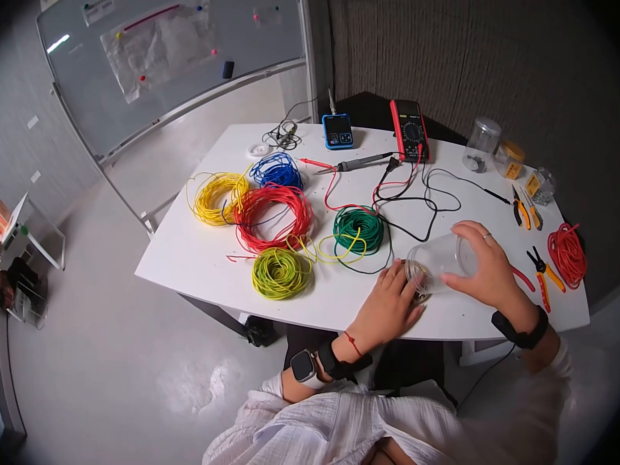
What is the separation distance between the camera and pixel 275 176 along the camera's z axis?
505 mm

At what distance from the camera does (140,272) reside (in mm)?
413

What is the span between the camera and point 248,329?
86.5cm

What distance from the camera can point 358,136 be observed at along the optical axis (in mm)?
634

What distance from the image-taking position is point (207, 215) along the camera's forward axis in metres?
0.48

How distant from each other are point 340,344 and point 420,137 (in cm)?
52.7

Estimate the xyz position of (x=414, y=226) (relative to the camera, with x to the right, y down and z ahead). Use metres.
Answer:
(0.213, -0.012, 0.450)

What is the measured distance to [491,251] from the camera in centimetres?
22.9

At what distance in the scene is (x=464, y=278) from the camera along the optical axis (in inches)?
9.85

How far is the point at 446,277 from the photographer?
0.856ft

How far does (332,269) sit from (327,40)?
1544mm

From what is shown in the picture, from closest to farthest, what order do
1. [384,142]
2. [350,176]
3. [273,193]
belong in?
[273,193] < [350,176] < [384,142]

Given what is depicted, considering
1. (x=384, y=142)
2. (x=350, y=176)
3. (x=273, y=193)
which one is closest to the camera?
(x=273, y=193)

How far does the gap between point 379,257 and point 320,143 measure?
1.221 ft

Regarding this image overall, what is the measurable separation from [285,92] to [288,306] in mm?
1929

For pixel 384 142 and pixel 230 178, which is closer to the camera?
pixel 230 178

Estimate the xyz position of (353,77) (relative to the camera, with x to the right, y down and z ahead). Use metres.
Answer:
(0.333, -1.144, 1.467)

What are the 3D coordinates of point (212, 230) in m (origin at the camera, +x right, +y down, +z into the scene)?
(-0.210, -0.005, 0.480)

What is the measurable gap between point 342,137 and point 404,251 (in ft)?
1.13

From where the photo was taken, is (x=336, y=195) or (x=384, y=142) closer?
(x=336, y=195)

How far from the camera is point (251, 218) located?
1.585ft

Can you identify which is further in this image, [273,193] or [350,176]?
[350,176]

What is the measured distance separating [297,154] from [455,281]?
491mm
